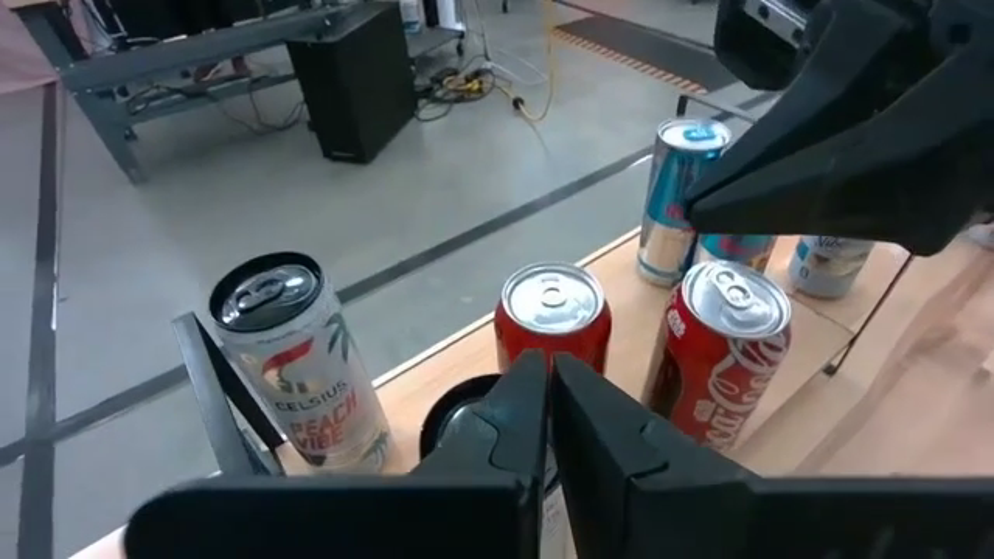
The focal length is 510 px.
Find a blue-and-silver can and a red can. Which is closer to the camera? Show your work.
Blue-and-silver can: pixel (685, 197), depth ≈ 15.2 cm
Red can: pixel (550, 317), depth ≈ 25.7 cm
Comparison: 15.2 < 25.7
Closer: blue-and-silver can
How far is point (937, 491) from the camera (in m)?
0.035
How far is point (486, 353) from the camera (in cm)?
40.1
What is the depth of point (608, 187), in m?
2.139
